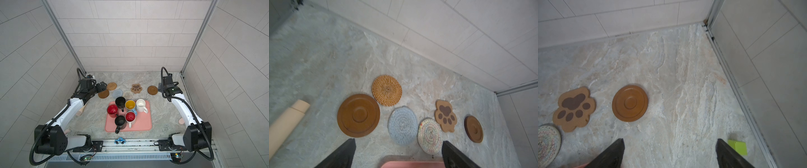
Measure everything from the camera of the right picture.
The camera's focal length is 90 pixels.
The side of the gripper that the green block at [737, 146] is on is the right.
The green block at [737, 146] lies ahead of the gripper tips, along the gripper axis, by 9.7 cm.
